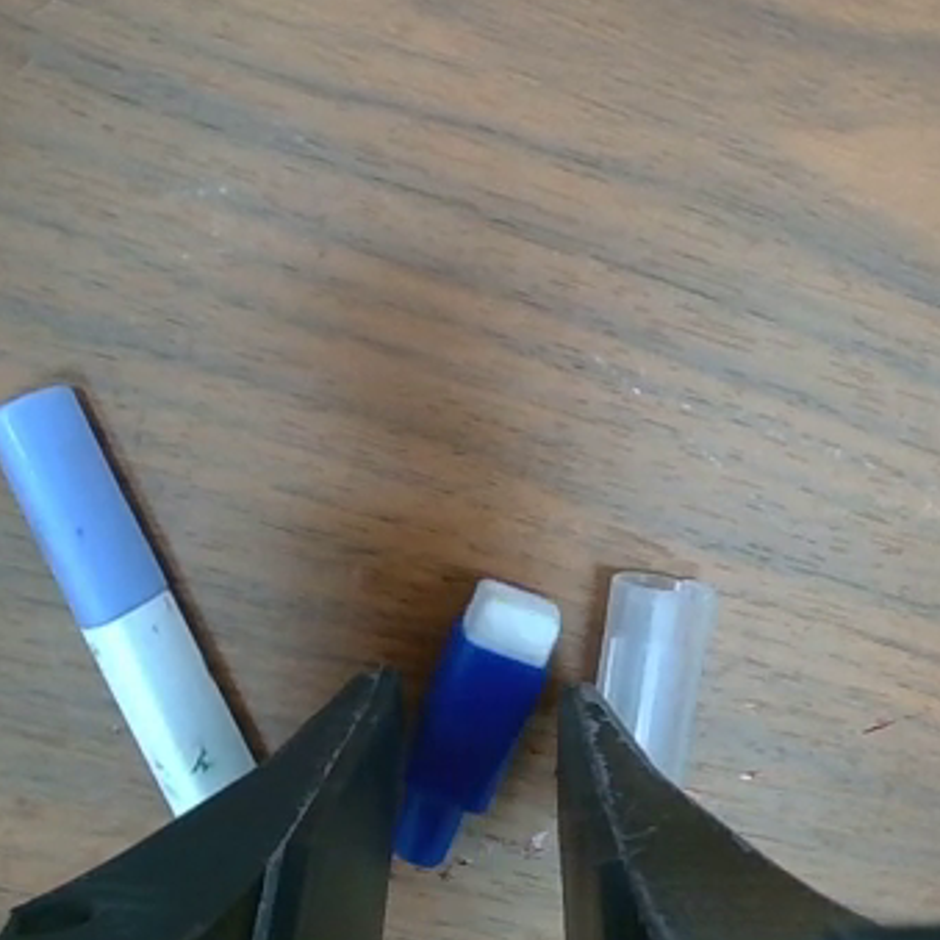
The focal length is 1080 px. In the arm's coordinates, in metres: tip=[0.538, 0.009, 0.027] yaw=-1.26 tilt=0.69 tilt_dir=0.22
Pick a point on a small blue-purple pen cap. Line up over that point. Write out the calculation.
Small blue-purple pen cap: at (492, 675)
Going straight down, the gripper lands at: (476, 703)
Gap right in the picture ~ 0.002 m
Gap up in the picture ~ 0.005 m
Picture right, in the arm's axes = (cos(yaw), sin(yaw)) = (cos(-1.26), sin(-1.26)) = (0.306, -0.952)
Picture up, in the arm's axes = (-sin(yaw), cos(yaw)) = (0.952, 0.306)
Move = gap right * picture right + gap up * picture up = 0.002 * (0.306, -0.952) + 0.005 * (0.952, 0.306) = (0.005, 0.000) m
Target = tip + move = (0.538, 0.009) + (0.005, 0.000) = (0.543, 0.009) m
Distance to move = sqrt(0.005**2 + 0.000**2) = 0.005 m
Already lined up (within 0.02 m)? 0.005 < 0.02, so yes
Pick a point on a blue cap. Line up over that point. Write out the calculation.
Blue cap: at (40, 433)
Going straight down, the gripper lands at: (476, 703)
Gap right in the picture ~ -0.055 m
Gap up in the picture ~ 0.037 m
Picture right, in the arm's axes = (cos(yaw), sin(yaw)) = (cos(-1.26), sin(-1.26)) = (0.306, -0.952)
Picture up, in the arm's axes = (-sin(yaw), cos(yaw)) = (0.952, 0.306)
Move = gap right * picture right + gap up * picture up = -0.055 * (0.306, -0.952) + 0.037 * (0.952, 0.306) = (0.018, 0.064) m
Target = tip + move = (0.538, 0.009) + (0.018, 0.064) = (0.556, 0.073) m
Distance to move = sqrt(0.018**2 + 0.064**2) = 0.066 m
Already lined up (within 0.02 m)? 0.066 >= 0.02, so no
